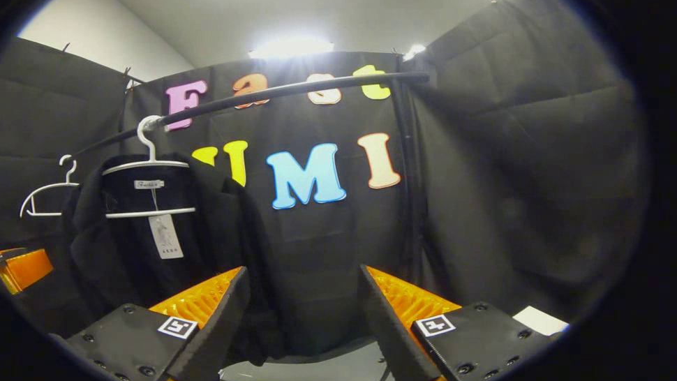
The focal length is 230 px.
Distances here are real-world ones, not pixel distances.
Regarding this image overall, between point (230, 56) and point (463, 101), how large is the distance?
2.896m

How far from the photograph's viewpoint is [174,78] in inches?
40.43

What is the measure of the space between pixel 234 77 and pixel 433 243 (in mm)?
1568

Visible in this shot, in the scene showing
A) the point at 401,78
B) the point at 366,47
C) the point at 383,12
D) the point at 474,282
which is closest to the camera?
the point at 401,78

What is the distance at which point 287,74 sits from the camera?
1217 mm

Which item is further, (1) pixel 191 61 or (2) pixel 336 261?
(1) pixel 191 61

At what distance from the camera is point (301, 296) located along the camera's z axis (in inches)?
42.94

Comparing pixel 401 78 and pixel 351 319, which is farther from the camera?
pixel 351 319

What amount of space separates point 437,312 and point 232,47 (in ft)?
10.295

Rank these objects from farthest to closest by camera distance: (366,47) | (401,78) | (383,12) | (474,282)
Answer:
(366,47), (383,12), (474,282), (401,78)

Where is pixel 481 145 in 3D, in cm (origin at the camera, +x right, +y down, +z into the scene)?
(62.7, -19.9, 80.3)

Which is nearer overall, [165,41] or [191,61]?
[165,41]

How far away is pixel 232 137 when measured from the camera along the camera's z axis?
1.142 m

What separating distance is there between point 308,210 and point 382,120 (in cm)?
69.0

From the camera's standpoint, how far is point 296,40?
2097 mm

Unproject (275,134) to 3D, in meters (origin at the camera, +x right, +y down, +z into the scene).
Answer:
(-0.345, -0.353, 1.171)

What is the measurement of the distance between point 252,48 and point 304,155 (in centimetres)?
225.1

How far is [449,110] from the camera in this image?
940 millimetres

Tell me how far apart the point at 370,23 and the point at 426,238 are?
2.402 metres

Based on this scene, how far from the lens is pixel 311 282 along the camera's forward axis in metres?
1.104

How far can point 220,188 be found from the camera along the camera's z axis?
35.1 centimetres

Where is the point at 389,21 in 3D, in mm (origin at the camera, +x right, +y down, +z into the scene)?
(662, -2008, 1697)

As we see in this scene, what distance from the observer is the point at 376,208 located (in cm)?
113.6
